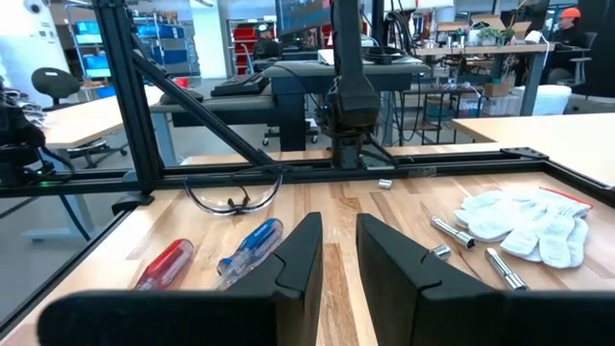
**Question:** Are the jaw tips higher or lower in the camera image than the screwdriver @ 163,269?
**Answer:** Higher

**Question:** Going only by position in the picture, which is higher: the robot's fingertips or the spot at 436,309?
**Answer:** The robot's fingertips

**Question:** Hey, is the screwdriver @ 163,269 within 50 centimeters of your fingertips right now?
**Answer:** Yes

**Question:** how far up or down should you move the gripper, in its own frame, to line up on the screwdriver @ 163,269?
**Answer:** Down 15.1 centimeters

